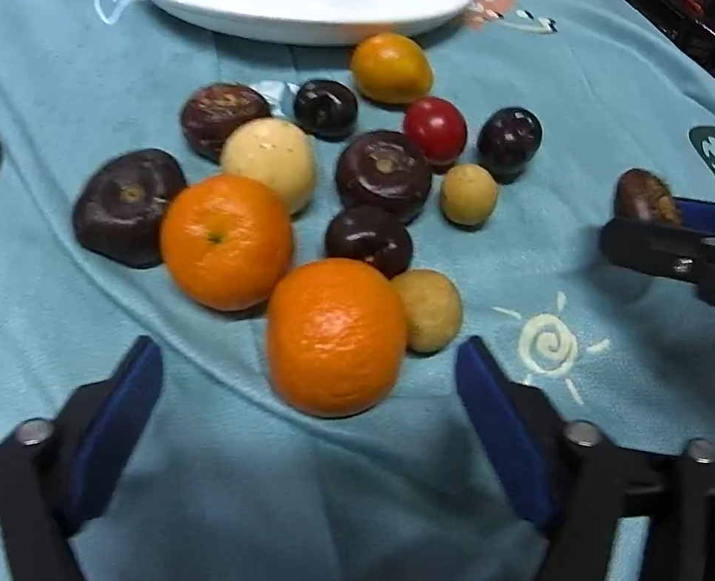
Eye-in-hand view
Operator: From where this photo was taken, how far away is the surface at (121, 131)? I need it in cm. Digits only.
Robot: 19
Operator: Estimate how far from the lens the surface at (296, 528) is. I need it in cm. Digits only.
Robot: 12
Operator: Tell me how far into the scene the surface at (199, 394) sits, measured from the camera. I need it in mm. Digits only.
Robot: 137
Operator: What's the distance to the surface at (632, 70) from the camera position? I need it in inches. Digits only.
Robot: 11
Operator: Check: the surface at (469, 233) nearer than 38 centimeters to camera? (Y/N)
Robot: Y
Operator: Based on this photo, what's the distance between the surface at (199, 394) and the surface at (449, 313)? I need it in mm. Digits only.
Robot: 84
